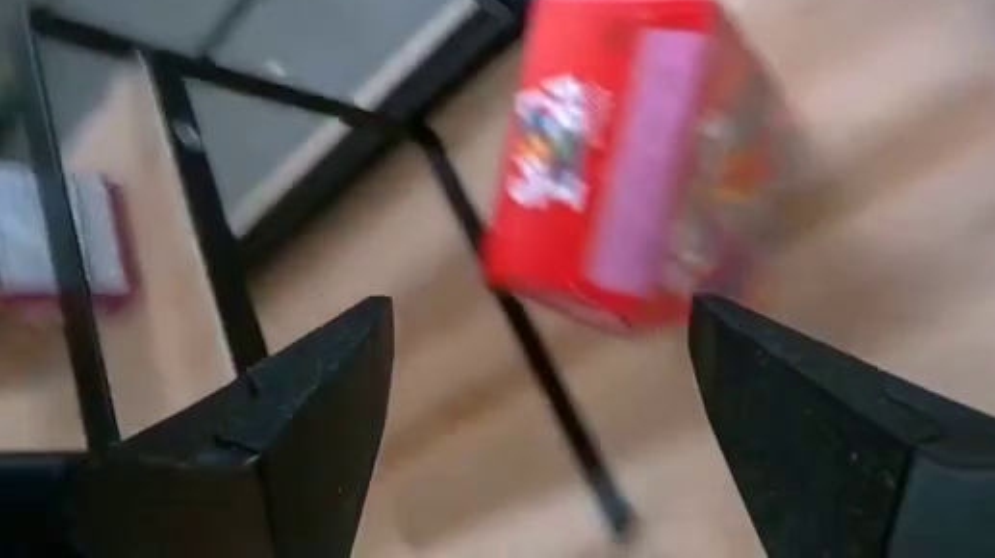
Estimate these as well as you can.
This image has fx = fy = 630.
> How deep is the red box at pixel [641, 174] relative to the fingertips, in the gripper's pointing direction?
About 3.3 cm
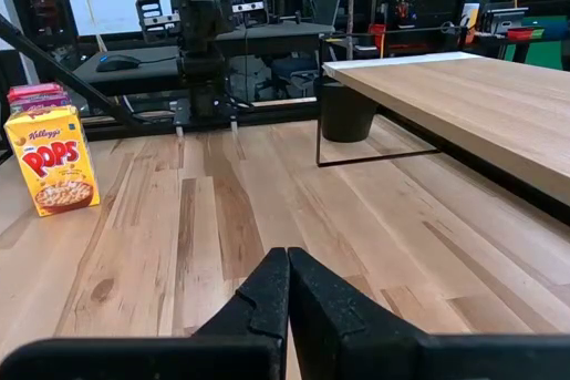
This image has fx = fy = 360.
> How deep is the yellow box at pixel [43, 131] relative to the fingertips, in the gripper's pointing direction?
About 31.2 cm
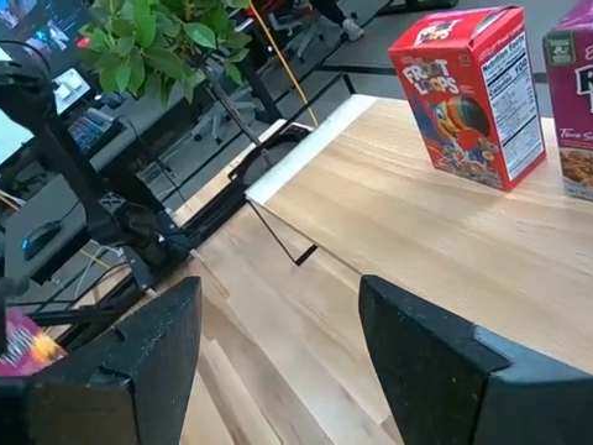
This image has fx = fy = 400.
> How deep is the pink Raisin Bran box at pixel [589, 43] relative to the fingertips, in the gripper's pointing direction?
About 11.5 cm
